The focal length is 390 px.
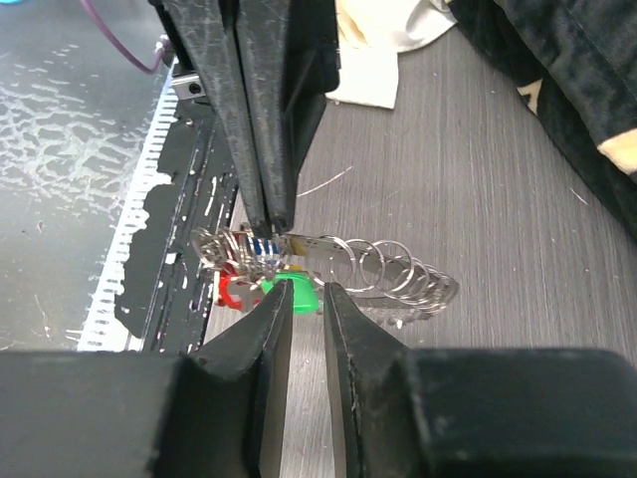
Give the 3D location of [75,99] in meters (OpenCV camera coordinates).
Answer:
(-0.318, -0.193, 0.517)

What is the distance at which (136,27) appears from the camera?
1.836 ft

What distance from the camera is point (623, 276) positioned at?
385mm

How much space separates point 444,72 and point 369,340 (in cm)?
49.0

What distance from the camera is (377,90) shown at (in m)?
0.48

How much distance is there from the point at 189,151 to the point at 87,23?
0.29 metres

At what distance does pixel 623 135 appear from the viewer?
0.32m

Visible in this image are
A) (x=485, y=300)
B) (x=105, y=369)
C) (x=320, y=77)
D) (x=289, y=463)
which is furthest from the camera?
(x=485, y=300)

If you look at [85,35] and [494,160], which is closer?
[494,160]

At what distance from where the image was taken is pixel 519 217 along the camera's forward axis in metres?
0.41

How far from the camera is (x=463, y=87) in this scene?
0.48 meters

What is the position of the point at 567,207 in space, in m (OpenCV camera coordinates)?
(0.273, -0.038, 0.414)

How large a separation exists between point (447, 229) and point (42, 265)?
45.0 centimetres

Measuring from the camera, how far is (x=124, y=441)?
3.0 cm

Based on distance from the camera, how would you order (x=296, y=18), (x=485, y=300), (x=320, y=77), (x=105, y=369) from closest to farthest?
1. (x=105, y=369)
2. (x=296, y=18)
3. (x=320, y=77)
4. (x=485, y=300)

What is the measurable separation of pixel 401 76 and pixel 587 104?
0.22m

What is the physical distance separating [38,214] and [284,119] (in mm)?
455

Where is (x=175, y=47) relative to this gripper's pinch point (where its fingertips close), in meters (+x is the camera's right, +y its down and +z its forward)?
(-0.058, -0.103, 0.020)

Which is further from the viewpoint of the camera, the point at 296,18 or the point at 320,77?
the point at 320,77

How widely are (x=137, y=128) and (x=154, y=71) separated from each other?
74 millimetres

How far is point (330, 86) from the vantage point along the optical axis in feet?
0.59

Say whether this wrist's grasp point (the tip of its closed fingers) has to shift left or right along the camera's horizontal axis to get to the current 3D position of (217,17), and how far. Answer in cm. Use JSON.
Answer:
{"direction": "left", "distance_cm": 2.8}

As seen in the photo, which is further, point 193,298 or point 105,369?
point 193,298

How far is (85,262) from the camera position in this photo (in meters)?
0.43

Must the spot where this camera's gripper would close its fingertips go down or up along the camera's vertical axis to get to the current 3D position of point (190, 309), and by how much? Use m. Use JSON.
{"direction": "down", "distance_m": 0.051}

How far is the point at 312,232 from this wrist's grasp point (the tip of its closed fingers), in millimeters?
281

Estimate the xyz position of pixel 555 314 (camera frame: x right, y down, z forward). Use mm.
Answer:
(237, 69, 378)
